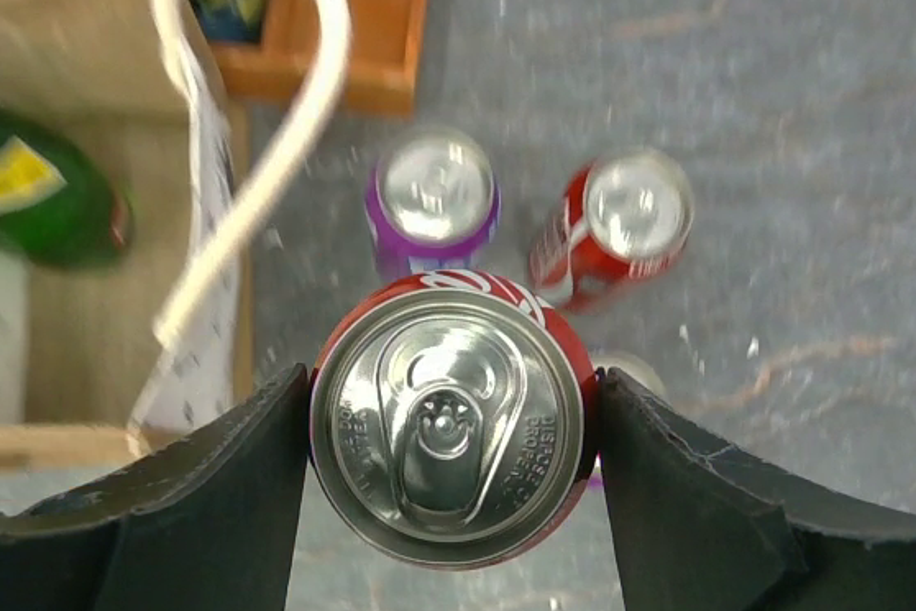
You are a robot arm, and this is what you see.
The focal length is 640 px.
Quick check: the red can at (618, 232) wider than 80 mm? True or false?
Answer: false
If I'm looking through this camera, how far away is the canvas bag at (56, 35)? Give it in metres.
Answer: 0.288 m
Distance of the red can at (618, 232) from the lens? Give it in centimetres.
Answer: 29.8 cm
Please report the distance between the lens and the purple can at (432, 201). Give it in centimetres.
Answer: 29.2 cm
